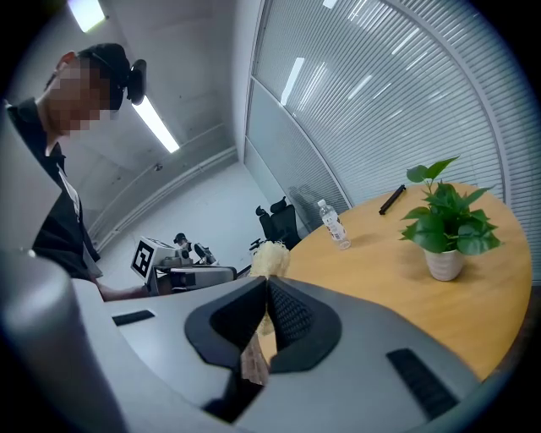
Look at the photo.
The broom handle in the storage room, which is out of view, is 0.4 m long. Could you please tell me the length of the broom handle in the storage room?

0.4 m

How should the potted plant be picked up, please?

It's best to hold it gently by its pot and keep it upright, so the leaves aren't damaged.

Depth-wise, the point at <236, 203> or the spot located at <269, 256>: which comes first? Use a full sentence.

Between the point at <236, 203> and the spot located at <269, 256>, the lens is nearest to the spot located at <269, 256>.

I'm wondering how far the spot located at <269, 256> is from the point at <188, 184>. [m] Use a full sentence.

distance from the point at <188, 184> to the spot located at <269, 256> is roughly 3.93 m

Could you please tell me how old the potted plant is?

I'm afraid the plant's age can't be determined from a photo.

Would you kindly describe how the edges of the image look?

The corners are dark and the view is strongly curved, as with a wide-angle lens.

